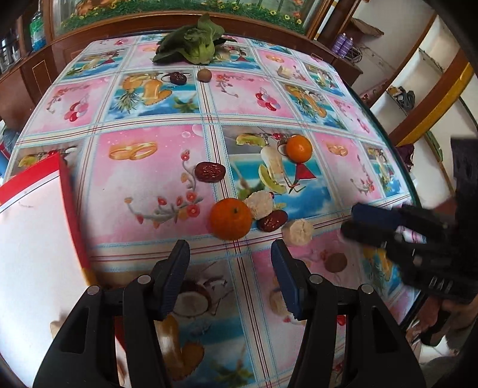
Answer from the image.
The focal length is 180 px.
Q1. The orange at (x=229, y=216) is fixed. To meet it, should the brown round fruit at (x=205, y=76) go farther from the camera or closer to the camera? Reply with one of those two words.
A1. closer

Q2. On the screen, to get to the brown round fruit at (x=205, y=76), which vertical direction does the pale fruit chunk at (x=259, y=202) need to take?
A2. up

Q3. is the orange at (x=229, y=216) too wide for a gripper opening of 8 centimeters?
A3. No

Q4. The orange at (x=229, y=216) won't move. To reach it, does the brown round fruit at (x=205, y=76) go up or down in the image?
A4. down

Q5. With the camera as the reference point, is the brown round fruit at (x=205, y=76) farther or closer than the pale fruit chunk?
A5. farther

